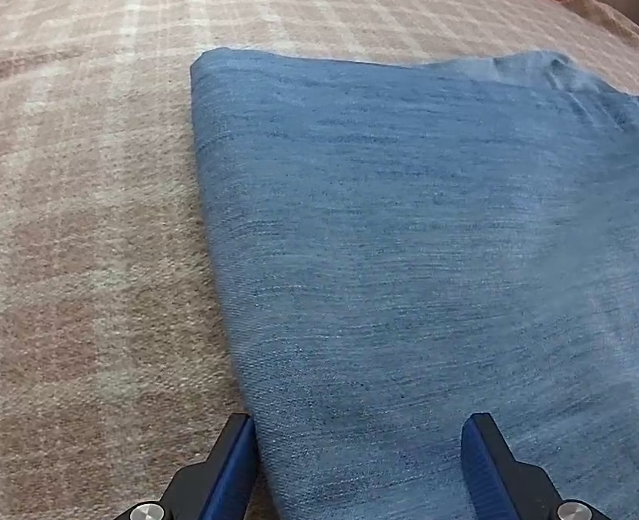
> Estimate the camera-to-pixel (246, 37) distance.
Depth: 0.268 m.
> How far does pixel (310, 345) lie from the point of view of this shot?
Pixel (310, 345) sits about 0.130 m away.
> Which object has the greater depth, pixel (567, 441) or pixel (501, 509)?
Pixel (567, 441), I'd say.
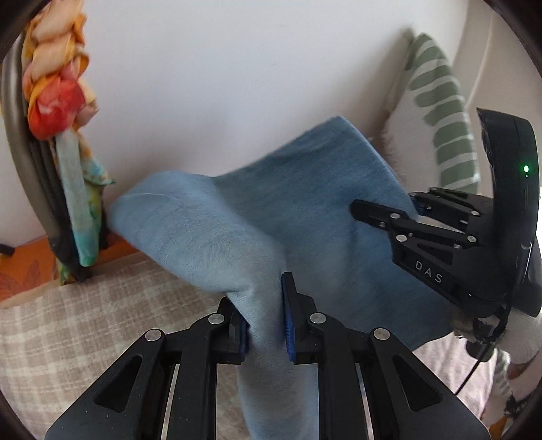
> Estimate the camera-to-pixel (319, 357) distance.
Depth: 0.063 m.
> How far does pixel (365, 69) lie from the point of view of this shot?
Pixel (365, 69) sits about 0.258 m away.
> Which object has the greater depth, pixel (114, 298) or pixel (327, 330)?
Pixel (114, 298), I'd say.
